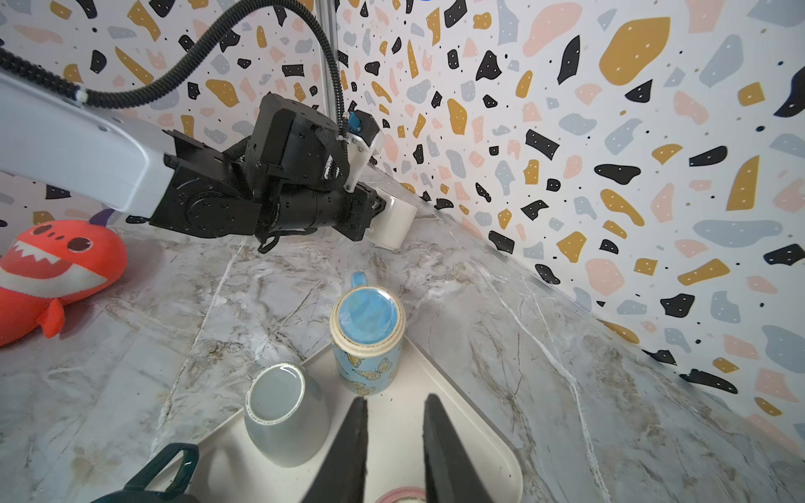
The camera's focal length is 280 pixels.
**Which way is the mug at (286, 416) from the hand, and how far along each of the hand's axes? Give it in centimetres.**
9.9 left; 14.7 down; 9.9 forward

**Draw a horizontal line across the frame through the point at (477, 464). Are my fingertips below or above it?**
above

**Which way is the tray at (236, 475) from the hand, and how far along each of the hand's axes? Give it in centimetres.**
17.3 left; 24.8 down; 10.5 forward

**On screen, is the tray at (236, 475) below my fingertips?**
yes

